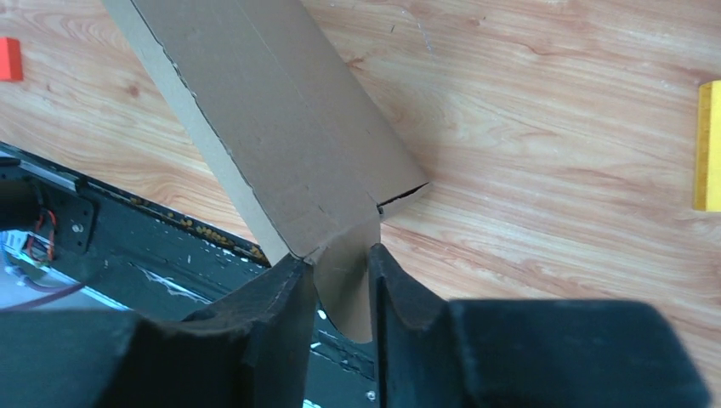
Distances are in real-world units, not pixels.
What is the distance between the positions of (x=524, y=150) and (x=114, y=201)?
453 millimetres

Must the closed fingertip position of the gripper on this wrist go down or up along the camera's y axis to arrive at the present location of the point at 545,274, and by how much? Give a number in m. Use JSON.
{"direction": "down", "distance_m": 0.045}

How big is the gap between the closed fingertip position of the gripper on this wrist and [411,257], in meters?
0.21

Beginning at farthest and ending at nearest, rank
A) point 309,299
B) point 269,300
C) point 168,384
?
point 309,299 → point 269,300 → point 168,384

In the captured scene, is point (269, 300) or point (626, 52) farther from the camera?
point (626, 52)

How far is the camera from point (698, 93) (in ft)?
0.91

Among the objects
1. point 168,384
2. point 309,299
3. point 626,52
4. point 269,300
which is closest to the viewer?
point 168,384

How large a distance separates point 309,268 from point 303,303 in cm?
1.7

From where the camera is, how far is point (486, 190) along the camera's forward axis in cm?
32.2

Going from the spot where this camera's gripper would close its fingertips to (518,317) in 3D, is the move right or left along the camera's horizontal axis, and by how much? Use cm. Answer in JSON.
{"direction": "right", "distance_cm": 2.1}

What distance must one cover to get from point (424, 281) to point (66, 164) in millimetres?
456

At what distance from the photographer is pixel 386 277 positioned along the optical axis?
3.90 inches

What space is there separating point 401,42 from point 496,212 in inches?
6.94

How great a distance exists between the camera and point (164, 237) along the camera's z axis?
0.42 m

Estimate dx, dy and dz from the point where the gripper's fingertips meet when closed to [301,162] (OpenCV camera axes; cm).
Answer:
(-1.8, -3.4, 0.5)

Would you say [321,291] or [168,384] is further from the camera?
[321,291]

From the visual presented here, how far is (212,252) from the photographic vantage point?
1.325 feet

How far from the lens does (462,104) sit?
0.32 m

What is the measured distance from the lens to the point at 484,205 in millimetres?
323

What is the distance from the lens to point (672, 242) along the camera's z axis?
288 mm

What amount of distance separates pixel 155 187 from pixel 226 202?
0.314 feet

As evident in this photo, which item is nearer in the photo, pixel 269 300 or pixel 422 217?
pixel 269 300

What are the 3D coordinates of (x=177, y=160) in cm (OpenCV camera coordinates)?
(-20.1, -4.6, 40.6)

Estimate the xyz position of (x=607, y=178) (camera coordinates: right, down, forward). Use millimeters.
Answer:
(206, -19, 296)

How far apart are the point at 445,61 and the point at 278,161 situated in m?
0.23

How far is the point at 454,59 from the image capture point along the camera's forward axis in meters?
0.32

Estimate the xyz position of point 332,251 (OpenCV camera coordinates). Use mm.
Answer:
(-9, 18, 135)
